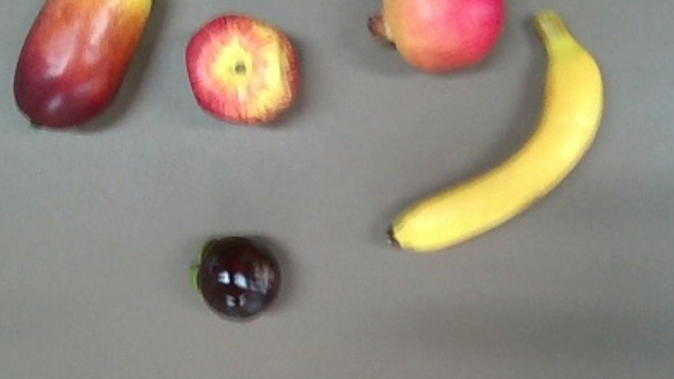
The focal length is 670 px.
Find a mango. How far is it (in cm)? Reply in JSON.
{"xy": [79, 43], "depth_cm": 42.9}
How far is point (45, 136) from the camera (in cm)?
49.5
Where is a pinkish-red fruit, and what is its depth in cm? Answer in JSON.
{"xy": [443, 7], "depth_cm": 40.2}
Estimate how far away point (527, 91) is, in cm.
47.8
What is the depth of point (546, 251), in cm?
50.0
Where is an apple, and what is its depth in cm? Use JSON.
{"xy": [240, 69], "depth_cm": 42.1}
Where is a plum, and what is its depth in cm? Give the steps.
Pixel: (240, 280)
Endpoints: (196, 277), (280, 277)
Size in pixels = 280 - 196 = 84 px
True size ≈ 5.9 cm
Distance from the camera = focal length · true size / size in pixels = 670 · 5.9 / 84 = 47.1 cm
